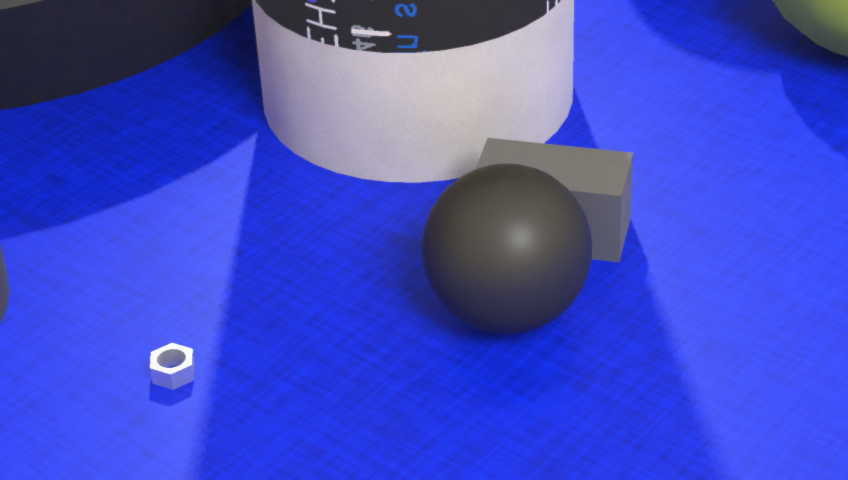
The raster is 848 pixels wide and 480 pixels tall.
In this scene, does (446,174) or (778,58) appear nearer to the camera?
(446,174)

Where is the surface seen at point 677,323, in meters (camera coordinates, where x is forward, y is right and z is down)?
(0.429, 0.060, 0.020)

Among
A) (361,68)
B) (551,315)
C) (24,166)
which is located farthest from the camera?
(24,166)

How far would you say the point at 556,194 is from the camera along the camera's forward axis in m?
0.411

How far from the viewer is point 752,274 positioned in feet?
1.453

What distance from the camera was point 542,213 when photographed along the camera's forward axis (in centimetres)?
40.5

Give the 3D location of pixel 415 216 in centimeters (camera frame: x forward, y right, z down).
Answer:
(46.7, -0.2, -0.6)

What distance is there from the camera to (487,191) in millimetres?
408

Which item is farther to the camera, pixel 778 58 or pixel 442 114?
pixel 778 58

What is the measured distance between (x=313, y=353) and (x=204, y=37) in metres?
0.150

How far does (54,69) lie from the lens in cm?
50.5

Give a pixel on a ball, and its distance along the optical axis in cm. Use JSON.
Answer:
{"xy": [506, 248], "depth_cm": 40.2}

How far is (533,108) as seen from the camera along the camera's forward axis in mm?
481

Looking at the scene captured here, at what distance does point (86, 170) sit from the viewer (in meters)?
0.490

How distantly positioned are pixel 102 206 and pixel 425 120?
3.48 inches

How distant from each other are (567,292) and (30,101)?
0.186 metres

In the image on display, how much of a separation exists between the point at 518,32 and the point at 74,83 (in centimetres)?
13.5

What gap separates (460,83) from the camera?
0.463 m
